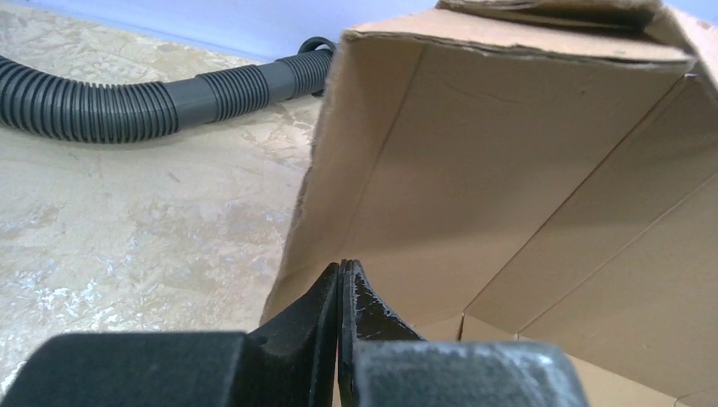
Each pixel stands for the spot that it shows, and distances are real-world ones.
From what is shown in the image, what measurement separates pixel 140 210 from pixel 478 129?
0.857 feet

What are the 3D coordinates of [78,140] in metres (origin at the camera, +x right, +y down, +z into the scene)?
(-0.229, -0.053, 0.287)

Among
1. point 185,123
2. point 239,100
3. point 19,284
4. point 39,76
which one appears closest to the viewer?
point 19,284

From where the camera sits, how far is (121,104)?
28.5 cm

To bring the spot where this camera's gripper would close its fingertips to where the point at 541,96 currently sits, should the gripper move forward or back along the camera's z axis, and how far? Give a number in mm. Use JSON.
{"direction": "forward", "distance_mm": 19}

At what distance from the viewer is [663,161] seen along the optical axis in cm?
22.5

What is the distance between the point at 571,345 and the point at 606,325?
4.5cm

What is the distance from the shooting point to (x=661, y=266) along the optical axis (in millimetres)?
275

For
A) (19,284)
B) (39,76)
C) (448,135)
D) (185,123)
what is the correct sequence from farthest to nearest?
1. (185,123)
2. (39,76)
3. (19,284)
4. (448,135)

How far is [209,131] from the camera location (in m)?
0.358

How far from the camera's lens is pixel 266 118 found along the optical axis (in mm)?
404

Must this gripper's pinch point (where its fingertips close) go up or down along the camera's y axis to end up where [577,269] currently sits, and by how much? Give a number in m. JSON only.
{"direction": "down", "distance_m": 0.027}

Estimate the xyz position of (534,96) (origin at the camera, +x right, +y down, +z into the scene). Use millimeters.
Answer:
(78, -51, 165)

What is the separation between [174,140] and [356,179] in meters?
0.256

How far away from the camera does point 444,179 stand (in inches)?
7.42

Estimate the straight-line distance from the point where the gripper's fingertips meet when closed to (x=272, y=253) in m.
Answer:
0.187

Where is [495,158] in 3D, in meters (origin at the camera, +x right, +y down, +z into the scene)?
(0.069, -0.026, 0.192)

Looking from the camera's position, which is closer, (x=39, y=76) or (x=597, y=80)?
(x=597, y=80)

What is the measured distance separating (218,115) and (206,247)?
0.130m

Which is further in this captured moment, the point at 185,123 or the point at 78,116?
the point at 185,123

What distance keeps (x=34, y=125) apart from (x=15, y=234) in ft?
0.274

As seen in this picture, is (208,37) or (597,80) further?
(208,37)

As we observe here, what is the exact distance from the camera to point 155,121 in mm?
303

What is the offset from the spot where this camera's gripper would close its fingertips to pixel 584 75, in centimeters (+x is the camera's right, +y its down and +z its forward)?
(11.1, -8.6, 2.1)

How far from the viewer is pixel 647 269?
0.917 feet

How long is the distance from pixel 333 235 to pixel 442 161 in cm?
6.4

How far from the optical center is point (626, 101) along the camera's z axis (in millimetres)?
195
